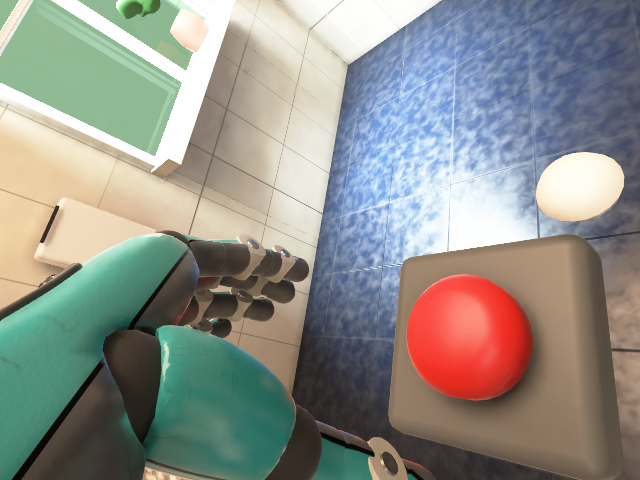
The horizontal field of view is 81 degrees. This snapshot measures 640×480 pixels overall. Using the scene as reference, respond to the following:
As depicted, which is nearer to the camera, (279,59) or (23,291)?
(23,291)

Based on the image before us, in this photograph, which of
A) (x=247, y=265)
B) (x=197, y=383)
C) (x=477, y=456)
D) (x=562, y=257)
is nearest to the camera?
(x=197, y=383)

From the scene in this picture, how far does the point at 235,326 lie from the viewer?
155.9 centimetres

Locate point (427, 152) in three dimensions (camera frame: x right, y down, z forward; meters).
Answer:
(0.462, -0.376, 1.595)

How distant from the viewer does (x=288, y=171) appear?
1.89 metres

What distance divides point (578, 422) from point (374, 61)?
229.0 centimetres

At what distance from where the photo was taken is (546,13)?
1.39 m

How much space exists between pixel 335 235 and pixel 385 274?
417 mm

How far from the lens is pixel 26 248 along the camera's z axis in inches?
44.68

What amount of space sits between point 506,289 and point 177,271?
0.20 m

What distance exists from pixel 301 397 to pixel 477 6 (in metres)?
1.93

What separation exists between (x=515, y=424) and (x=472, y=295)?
2.60 inches

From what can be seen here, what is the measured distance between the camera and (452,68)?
5.450 ft

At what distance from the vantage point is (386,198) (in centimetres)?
168.3

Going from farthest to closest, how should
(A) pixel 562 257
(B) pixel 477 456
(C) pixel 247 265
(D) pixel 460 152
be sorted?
(D) pixel 460 152 → (B) pixel 477 456 → (A) pixel 562 257 → (C) pixel 247 265

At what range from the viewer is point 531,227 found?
3.798 feet

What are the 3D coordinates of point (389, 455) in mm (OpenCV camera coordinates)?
(14, 45, 77)

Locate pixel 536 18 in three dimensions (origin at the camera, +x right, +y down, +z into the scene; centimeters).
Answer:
(82.7, -84.6, 141.9)

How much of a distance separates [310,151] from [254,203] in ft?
1.64

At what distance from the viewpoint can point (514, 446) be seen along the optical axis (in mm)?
183

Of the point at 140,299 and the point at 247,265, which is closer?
the point at 140,299

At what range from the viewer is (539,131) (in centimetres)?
124.9

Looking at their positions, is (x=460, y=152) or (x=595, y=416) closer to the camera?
(x=595, y=416)
